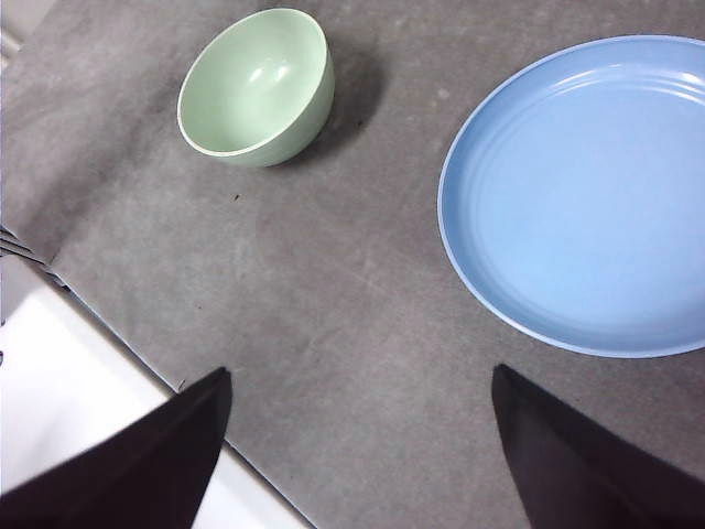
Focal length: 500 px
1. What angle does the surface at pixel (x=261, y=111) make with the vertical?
78 deg
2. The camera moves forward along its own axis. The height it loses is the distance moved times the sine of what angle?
59 deg
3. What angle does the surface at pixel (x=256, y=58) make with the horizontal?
60 deg
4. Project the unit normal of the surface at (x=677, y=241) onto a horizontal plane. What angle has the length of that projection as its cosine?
88 deg
